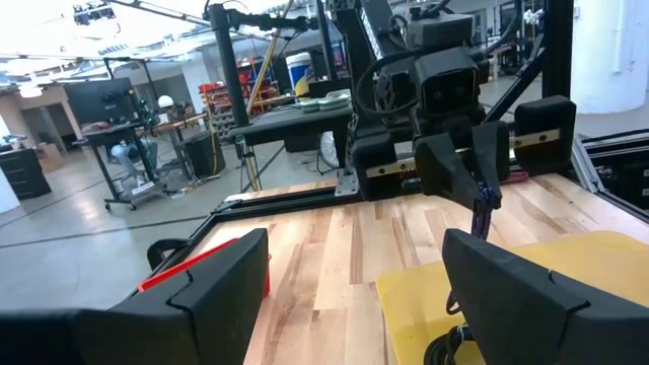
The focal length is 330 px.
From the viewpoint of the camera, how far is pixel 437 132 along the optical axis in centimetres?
29.9

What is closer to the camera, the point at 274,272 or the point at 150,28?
the point at 274,272

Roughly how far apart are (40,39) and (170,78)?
161.0 cm

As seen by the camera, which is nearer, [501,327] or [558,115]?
[501,327]

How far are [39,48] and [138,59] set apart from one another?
4.063 ft

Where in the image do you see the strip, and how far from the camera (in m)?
(486,198), 0.230 m

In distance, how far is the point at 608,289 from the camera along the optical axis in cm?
34.4

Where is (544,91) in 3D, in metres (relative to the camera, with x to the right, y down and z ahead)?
(0.399, -0.173, 0.599)

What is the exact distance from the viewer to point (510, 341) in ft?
0.242

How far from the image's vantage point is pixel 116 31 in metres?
4.171

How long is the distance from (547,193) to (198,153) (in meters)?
3.787

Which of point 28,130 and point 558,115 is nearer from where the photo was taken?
point 558,115

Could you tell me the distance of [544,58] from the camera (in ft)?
1.893

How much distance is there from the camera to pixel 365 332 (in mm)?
361

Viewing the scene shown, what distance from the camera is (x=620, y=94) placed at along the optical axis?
11.242 feet

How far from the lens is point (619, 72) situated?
11.023 ft

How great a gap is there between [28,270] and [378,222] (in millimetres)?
3373

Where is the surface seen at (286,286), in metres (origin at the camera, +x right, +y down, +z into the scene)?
(-0.059, 0.145, 0.471)
